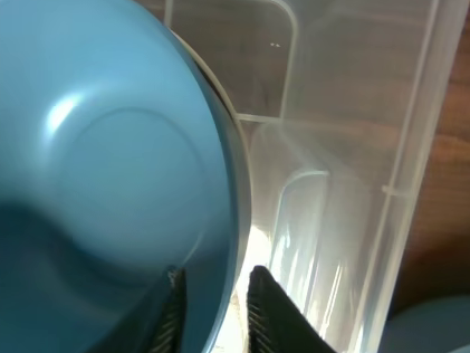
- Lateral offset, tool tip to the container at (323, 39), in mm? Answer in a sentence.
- Laterally, the container at (323, 39) lies away from the gripper tips by 63 millimeters to the right.
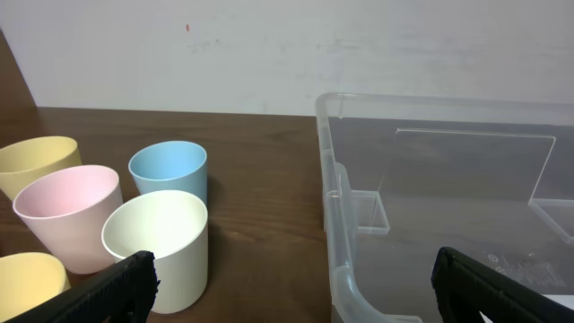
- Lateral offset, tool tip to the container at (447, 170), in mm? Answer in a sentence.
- Laterally, the container at (447, 170) lies away from the gripper tips by 201 millimeters to the right.
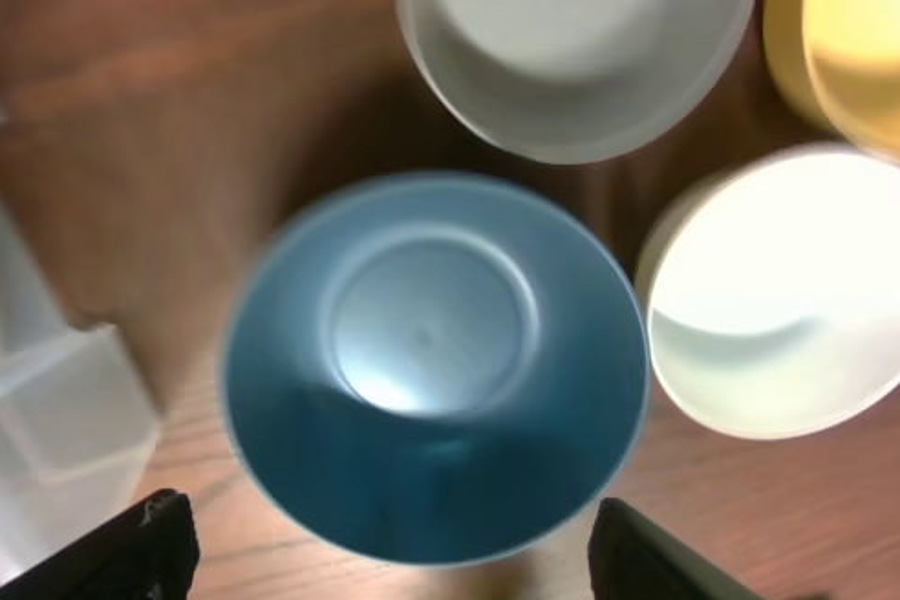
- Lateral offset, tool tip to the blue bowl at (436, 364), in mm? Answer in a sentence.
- Laterally, the blue bowl at (436, 364) lies away from the gripper tips by 25 millimeters to the right.
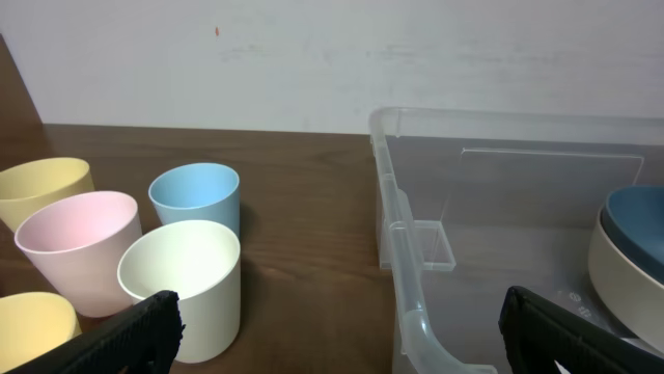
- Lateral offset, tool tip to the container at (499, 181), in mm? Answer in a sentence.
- Laterally, the container at (499, 181) lies away from the gripper tips by 176 millimeters to the right.
